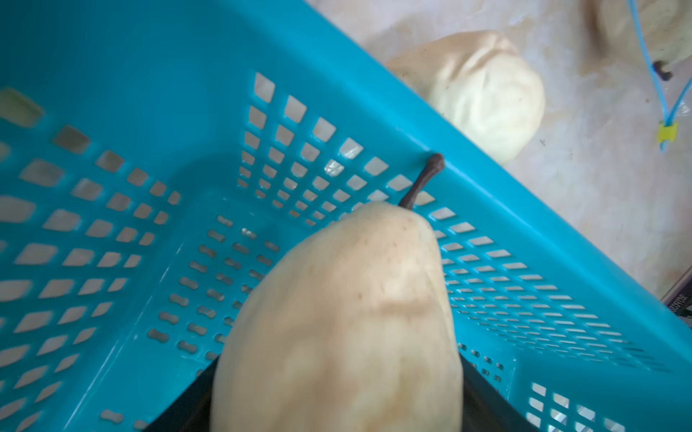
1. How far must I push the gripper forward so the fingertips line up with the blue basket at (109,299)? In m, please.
0.03
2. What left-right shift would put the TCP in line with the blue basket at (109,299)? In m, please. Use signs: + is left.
0.12
